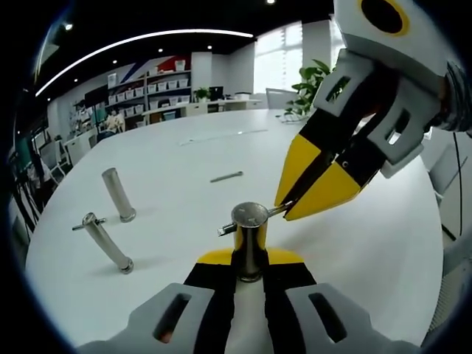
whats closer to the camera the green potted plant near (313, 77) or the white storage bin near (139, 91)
the green potted plant
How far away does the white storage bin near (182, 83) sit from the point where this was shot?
147.4in
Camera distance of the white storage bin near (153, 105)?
141.4in
